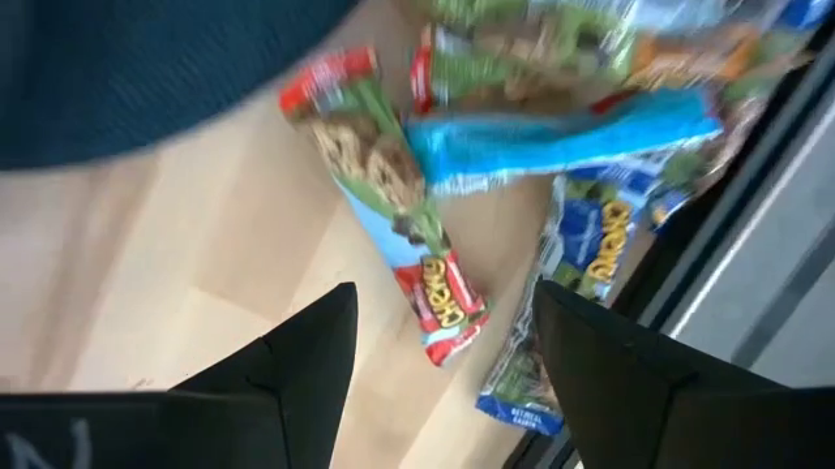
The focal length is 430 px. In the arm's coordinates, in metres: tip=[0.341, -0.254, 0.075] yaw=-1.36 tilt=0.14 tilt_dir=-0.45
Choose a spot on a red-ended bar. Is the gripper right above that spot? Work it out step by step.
Red-ended bar: at (393, 196)
Where the gripper would land: (428, 241)
Gap right in the image ≈ -0.014 m
Gap up in the image ≈ 0.018 m
Image right, in the arm's axes = (cos(yaw), sin(yaw)) = (cos(-1.36), sin(-1.36)) = (0.209, -0.978)
Image up, in the arm's axes = (-sin(yaw), cos(yaw)) = (0.978, 0.209)
Move = gap right × image right + gap up × image up = -0.014 × (0.209, -0.978) + 0.018 × (0.978, 0.209) = (0.015, 0.017) m
Goal = tip + move = (0.341, -0.254) + (0.015, 0.017) = (0.356, -0.237) m
Distance to move = √(0.015² + 0.017²) = 0.023 m
Lined up (within 0.02 m)? 0.023 ≥ 0.02, so no
